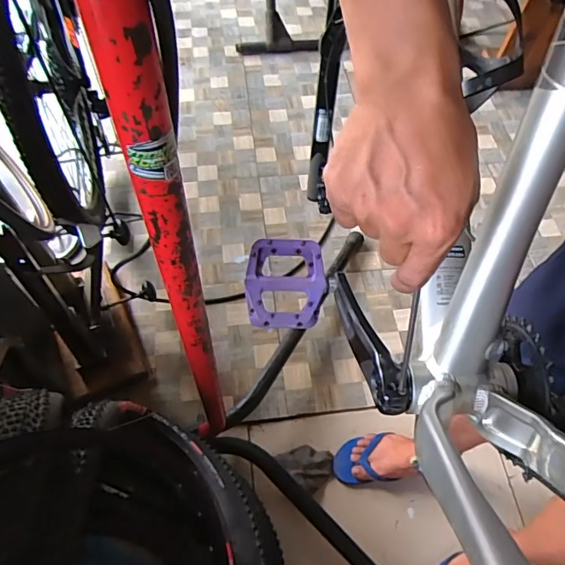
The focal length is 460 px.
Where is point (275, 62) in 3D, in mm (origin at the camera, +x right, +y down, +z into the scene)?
(-29, -890, 1880)

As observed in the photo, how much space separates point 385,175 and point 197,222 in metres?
1.234

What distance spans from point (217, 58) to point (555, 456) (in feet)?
6.445

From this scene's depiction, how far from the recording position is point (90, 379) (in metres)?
1.126

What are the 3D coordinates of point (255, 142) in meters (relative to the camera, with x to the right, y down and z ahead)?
(-0.098, -0.499, 1.653)

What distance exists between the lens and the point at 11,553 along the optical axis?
455 mm

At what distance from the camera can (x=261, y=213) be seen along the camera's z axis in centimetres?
148.4

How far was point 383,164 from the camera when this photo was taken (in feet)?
0.899

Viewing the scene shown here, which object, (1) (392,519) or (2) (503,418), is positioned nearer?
(2) (503,418)

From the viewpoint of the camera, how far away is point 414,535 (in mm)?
1021

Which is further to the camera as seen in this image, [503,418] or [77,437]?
[77,437]

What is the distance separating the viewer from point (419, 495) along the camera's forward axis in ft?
3.492

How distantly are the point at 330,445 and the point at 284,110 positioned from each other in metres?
1.199

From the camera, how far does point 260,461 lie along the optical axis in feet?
3.322

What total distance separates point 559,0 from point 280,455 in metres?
1.592

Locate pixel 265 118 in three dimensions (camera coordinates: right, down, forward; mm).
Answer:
(-61, -600, 1698)

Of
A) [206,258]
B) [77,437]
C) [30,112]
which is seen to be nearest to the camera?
[77,437]

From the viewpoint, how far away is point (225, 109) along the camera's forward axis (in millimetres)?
1731

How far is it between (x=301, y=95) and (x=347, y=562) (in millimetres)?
1516

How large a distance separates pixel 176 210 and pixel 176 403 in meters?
0.875

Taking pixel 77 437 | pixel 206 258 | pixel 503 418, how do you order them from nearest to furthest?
pixel 503 418, pixel 77 437, pixel 206 258

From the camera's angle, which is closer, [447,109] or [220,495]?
[447,109]

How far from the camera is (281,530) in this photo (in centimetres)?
102.3
